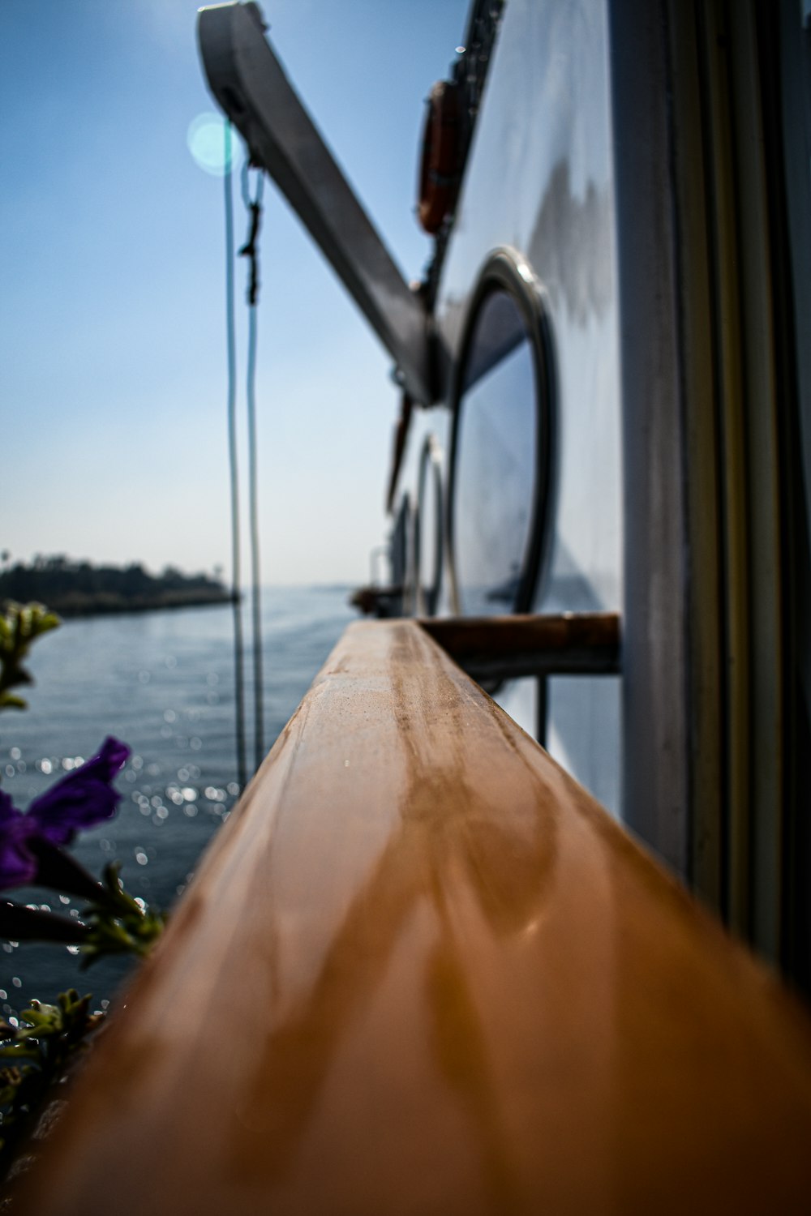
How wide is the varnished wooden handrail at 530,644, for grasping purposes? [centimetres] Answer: Probably around 9 cm.
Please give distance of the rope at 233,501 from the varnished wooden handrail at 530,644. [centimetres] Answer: About 121 cm.
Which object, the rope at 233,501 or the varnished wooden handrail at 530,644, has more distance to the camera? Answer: The rope, by depth.
